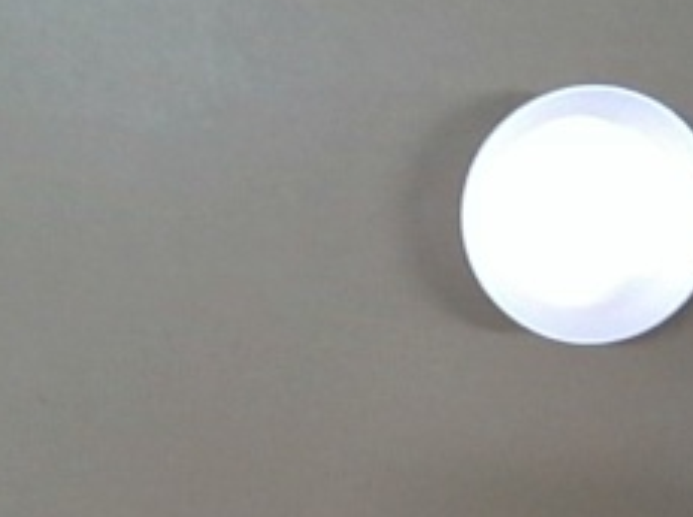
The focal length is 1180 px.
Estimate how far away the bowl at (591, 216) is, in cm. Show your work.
Real size ≈ 12.5 cm
Opposite edges: (591, 86), (591, 346)
Apparent size = 346 - 86 = 260 px
Depth = focal length * real size / apparent size = 1180 * 12.5 / 260 = 56.7 cm
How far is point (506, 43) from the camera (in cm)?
57.4
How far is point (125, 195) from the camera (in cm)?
59.5
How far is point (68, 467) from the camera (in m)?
0.624
